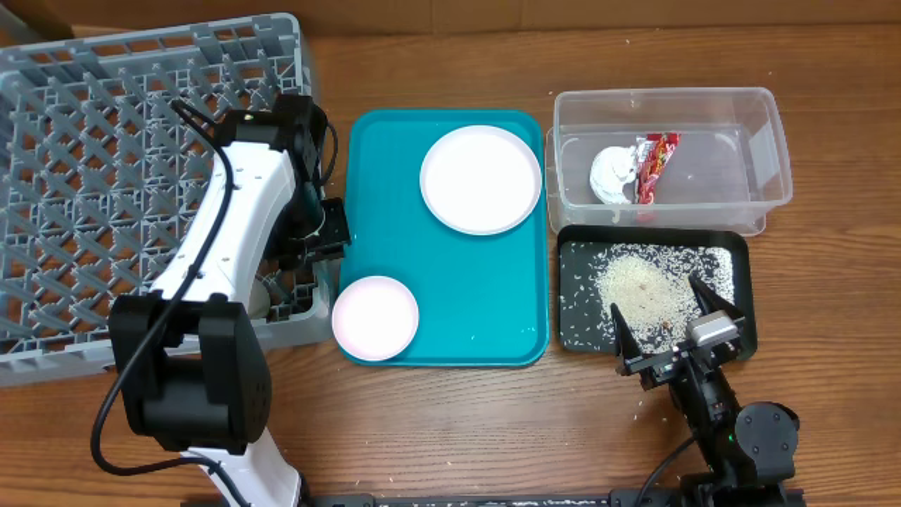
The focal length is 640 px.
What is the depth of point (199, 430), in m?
0.479
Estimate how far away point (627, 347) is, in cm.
69.8
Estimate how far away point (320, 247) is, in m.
0.741
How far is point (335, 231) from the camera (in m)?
0.750
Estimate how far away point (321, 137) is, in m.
0.713
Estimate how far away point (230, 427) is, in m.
0.476
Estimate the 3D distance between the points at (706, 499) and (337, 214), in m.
0.502
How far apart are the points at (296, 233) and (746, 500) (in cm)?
54.0
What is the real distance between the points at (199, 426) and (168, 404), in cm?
2.8
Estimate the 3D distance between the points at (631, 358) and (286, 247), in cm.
40.5
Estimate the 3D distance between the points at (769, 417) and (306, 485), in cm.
48.0
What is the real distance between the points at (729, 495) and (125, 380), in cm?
56.5
